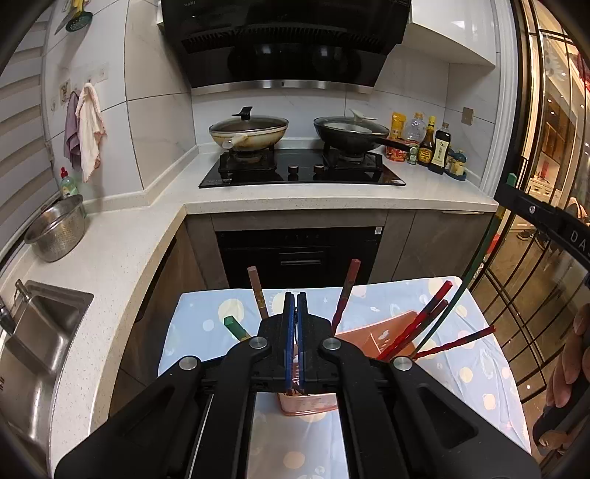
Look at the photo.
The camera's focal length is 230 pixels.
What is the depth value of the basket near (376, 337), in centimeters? roughly 26.6cm
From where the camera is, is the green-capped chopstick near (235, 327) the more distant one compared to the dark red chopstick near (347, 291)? no
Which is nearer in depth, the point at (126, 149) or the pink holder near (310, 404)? the pink holder near (310, 404)
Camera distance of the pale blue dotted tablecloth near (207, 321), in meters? roughly 0.386m
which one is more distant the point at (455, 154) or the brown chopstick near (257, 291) the point at (455, 154)
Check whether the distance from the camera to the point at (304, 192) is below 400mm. no
